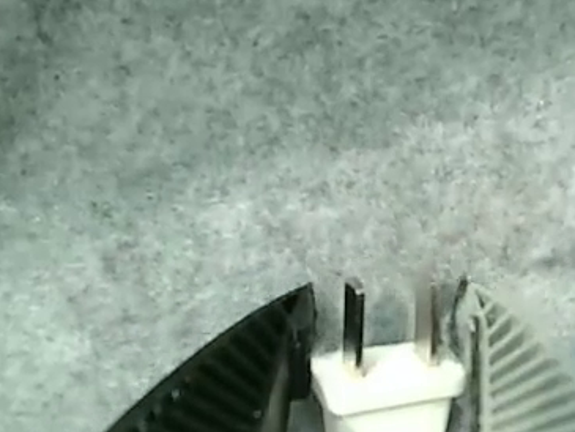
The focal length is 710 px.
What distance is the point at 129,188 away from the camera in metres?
0.126

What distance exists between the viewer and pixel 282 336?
0.364 feet

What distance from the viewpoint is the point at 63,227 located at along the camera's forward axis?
0.419 ft

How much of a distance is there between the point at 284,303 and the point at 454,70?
48 millimetres

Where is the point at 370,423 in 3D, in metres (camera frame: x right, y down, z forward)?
(0.014, 0.034, 0.116)

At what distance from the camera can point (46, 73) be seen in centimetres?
12.6

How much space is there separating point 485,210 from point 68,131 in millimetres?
72

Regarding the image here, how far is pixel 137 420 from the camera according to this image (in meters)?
0.092

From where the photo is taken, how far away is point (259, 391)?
10.1 centimetres

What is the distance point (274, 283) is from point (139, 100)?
39 millimetres

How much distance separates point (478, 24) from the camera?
117mm

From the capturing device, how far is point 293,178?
0.122 m

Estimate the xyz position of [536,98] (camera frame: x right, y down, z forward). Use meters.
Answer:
(0.042, -0.020, 0.116)

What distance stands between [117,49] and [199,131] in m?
0.019

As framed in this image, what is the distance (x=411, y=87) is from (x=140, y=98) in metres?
0.046

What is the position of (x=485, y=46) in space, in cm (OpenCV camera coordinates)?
(3.3, -2.9, 11.7)

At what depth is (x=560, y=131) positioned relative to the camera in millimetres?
116
